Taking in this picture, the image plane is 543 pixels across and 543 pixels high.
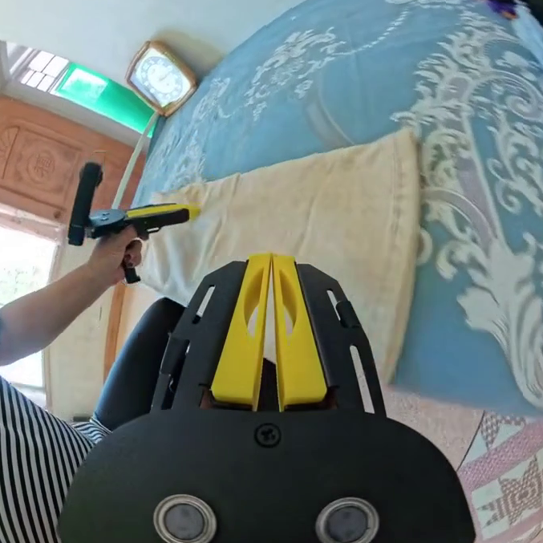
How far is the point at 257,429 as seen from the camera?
0.159ft

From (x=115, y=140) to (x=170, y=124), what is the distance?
1.83 meters

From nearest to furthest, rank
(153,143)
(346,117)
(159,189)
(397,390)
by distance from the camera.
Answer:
(397,390) → (346,117) → (159,189) → (153,143)

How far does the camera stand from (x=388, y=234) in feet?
0.72

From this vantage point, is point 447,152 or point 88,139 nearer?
point 447,152

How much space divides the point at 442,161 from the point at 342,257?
0.16 m

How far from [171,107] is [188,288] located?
1535 mm

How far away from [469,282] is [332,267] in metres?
0.15

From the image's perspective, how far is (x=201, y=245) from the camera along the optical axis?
0.47m

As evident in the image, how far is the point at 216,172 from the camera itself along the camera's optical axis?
561 mm

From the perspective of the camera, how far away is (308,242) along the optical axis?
0.29m

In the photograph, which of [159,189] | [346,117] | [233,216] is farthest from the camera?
[159,189]

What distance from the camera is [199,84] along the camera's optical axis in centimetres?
107.5

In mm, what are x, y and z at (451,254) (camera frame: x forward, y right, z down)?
(174, 170, -15)

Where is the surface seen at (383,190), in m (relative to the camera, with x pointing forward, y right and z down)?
(0.231, 0.129, -0.092)

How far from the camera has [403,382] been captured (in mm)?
186

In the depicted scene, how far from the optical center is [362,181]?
0.25 metres

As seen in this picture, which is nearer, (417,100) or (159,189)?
(417,100)

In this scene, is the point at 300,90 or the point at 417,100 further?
the point at 300,90

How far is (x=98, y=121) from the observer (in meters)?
1.96

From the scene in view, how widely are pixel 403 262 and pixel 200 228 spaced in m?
0.42

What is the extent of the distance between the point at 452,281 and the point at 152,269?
0.70 meters

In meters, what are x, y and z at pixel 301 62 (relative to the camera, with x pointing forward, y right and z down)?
(0.432, 0.079, -0.537)
